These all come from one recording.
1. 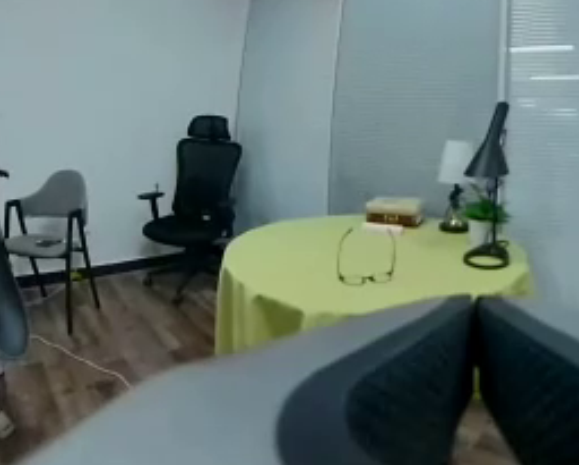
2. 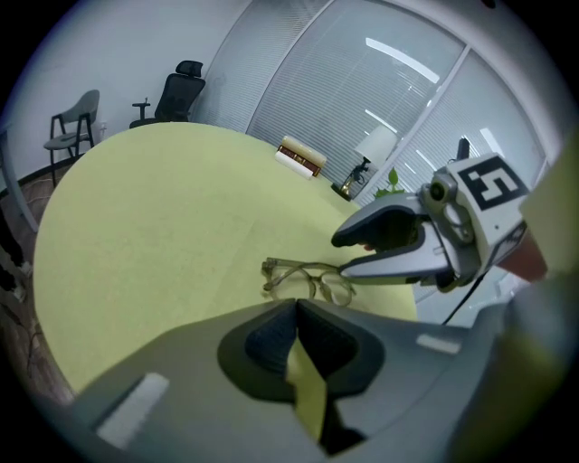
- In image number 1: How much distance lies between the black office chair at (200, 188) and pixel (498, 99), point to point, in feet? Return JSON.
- {"result_ft": 7.4}
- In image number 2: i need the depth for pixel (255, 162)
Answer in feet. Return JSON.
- {"result_ft": 1.2}
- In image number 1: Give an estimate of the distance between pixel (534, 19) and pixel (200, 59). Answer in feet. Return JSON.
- {"result_ft": 8.4}
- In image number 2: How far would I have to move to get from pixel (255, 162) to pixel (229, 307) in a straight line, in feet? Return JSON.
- {"result_ft": 1.3}
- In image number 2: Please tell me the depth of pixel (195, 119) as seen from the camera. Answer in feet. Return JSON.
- {"result_ft": 4.1}
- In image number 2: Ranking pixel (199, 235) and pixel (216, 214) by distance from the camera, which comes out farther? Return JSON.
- {"result": "pixel (216, 214)"}
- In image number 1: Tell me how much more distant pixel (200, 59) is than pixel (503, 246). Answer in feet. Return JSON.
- {"result_ft": 5.8}
